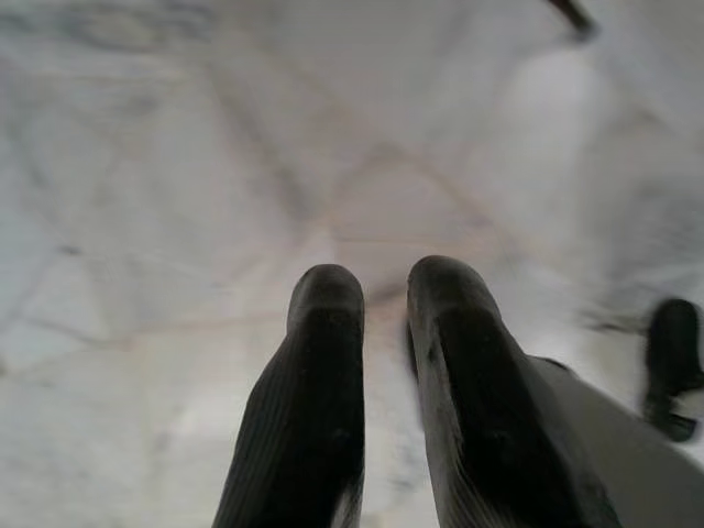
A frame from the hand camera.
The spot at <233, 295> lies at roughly 26.9 inches from the camera.
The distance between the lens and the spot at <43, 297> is 29.2 inches.
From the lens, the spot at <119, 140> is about 29.2 inches away.
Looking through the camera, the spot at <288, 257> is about 26.3 inches away.
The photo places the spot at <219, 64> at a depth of 28.6 inches.
